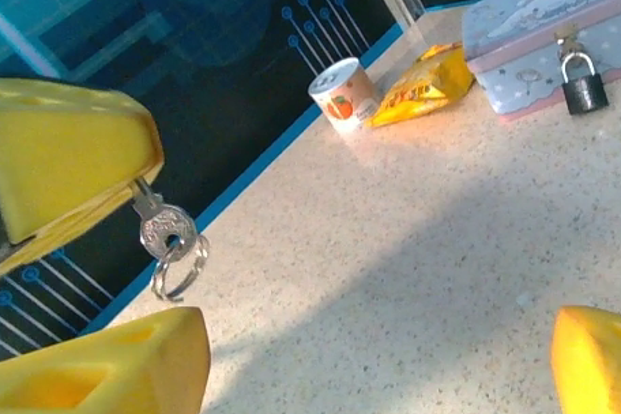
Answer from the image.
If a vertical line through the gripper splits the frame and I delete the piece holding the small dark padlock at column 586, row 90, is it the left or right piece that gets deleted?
right
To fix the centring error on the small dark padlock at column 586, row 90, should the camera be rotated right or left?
right
